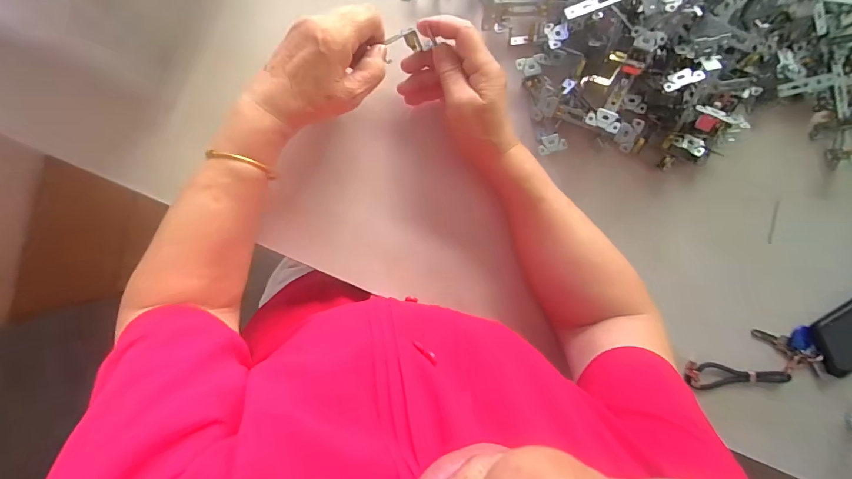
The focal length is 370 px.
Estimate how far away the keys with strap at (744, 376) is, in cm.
46.7
